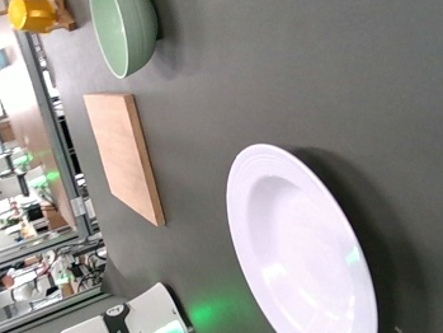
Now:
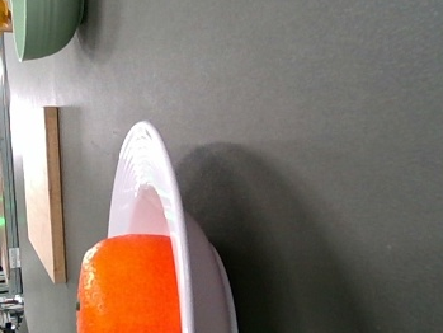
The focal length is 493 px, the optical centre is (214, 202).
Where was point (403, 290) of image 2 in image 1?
[406, 210]
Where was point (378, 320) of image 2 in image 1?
[398, 223]
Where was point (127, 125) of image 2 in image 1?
[220, 119]
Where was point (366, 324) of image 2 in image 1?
[393, 225]
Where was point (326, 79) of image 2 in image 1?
[360, 119]
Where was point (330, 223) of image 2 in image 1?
[371, 183]
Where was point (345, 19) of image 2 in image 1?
[366, 95]
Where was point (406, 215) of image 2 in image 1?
[404, 180]
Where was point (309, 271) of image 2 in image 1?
[363, 205]
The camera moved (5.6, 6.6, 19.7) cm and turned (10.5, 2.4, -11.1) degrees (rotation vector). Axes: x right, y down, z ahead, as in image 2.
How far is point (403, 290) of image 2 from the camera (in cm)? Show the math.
In image 1: (406, 210)
Lens distortion: small
Corrected for the turn = (406, 210) rotated by (-10.5, -2.4, 11.1) degrees = (373, 336)
Shift in y = 336 − 290 = 46 px
Pixels from centre = 336 − 202 = 134 px
Depth = (focal length × move down − pixels from centre × move ahead) ÷ shift = (493 × 6.6 − 134 × 19.7) ÷ 46 = (3253.8 − 2639.8) ÷ 46 = 614 ÷ 46 = 13.3 cm
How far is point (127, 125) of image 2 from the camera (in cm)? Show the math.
In image 1: (220, 119)
Lens distortion: small
Corrected for the turn = (220, 119) rotated by (-10.5, -2.4, 11.1) degrees = (206, 210)
Shift in y = 210 − 125 = 85 px
Pixels from centre = 210 − 202 = 8 px
Depth = (focal length × move down − pixels from centre × move ahead) ÷ shift = (493 × 6.6 − 8 × 19.7) ÷ 85 = (3253.8 − 157.6) ÷ 85 = 3096.2 ÷ 85 = 36.4 cm
